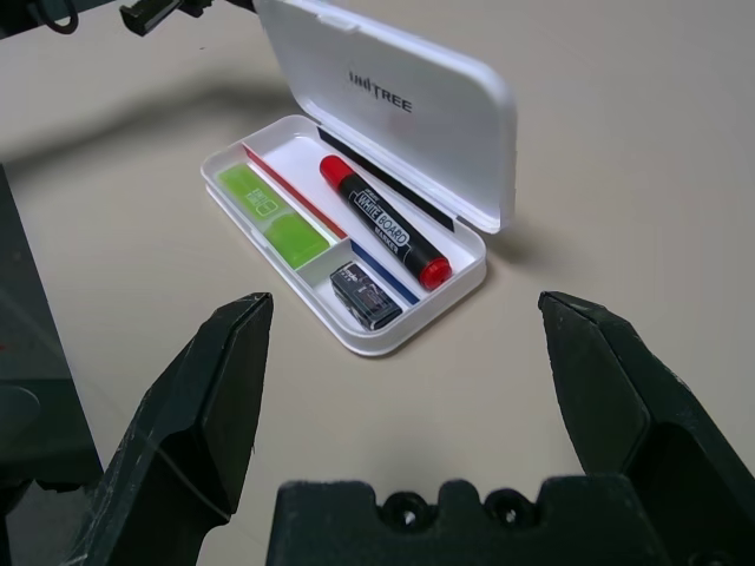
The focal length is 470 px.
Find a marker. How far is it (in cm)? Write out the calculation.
Pixel: (407, 244)
Endpoints: (374, 230), (394, 210)
Size in pixels = sqrt((394 - 374)^2 + (230 - 210)^2) = 28 px
Physical size ≈ 1.5 cm
Depth = focal length * physical size / size in pixels = 470 * 1.5 / 28 = 25.2 cm
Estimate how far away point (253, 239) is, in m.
0.269
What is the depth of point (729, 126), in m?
0.285
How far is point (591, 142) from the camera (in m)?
0.292
